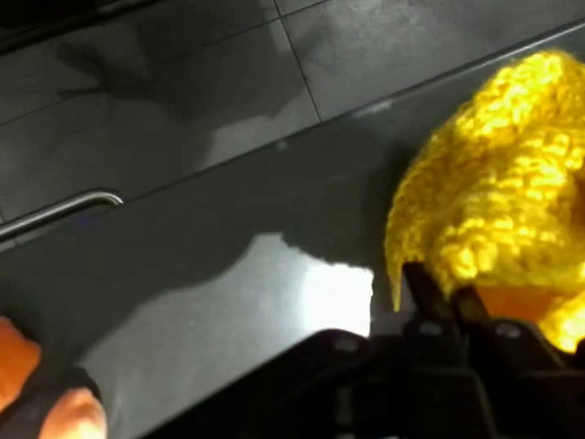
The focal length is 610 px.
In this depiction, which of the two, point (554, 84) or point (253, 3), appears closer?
point (554, 84)

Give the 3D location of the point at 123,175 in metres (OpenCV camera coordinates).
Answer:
(-0.310, -0.081, 1.144)

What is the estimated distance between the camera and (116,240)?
251 mm

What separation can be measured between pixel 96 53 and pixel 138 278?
0.963 m

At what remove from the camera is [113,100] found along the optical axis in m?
1.129

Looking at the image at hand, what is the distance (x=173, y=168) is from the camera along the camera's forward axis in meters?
1.154

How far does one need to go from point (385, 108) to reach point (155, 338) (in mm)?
137

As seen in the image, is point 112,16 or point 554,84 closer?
point 554,84

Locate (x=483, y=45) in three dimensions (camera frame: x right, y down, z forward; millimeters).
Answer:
(388, -351, 1224)

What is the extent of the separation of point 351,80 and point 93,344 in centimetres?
100.5

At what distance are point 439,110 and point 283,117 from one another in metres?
0.926

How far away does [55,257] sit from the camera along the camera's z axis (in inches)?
9.80

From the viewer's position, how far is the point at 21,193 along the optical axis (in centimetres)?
112.5

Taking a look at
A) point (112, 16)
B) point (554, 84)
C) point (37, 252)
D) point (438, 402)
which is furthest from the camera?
point (112, 16)

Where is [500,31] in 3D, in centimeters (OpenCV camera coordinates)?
(42.2, -38.1, 122.6)

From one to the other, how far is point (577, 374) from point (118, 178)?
1.110 metres

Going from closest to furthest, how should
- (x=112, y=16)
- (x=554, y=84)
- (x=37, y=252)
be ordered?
(x=554, y=84)
(x=37, y=252)
(x=112, y=16)

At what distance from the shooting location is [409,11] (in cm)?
119.2

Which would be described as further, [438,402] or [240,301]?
[240,301]

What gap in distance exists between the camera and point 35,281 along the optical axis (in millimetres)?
249

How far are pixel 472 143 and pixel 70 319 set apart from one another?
0.172m

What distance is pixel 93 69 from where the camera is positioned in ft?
3.671

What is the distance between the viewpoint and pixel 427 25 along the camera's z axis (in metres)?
1.201
